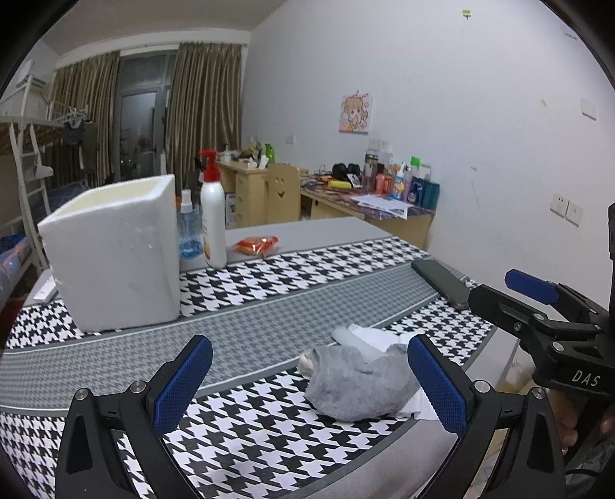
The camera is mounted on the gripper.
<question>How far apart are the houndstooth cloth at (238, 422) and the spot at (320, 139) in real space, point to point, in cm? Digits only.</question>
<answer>200.3</answer>
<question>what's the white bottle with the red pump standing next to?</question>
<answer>It's next to a clear spray bottle and the big white foam box.</answer>
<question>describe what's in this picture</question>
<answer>A gripper with blue pads reaches toward crumpled grey and white fabric on a table with a black-and-white houndstooth covering, with a white foam box and bottles on it and desks, curtains and a bunk bed behind.</answer>
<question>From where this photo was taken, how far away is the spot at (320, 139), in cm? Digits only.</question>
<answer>176.5</answer>
